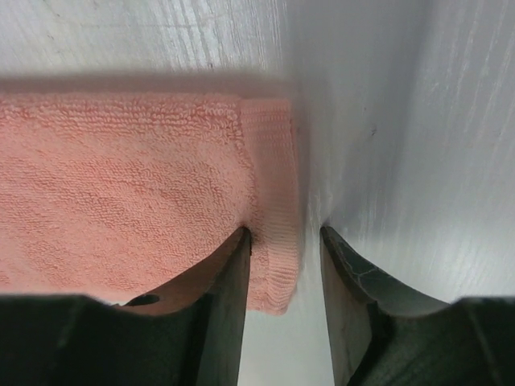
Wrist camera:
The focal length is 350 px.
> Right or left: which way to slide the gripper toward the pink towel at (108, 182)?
left
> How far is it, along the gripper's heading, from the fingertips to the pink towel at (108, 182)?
about 0.3 in
